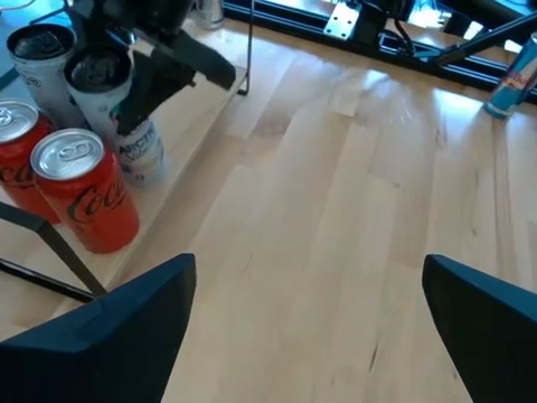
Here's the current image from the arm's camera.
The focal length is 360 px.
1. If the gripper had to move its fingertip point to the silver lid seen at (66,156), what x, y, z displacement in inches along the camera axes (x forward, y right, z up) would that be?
[7.1, -7.0, 2.3]
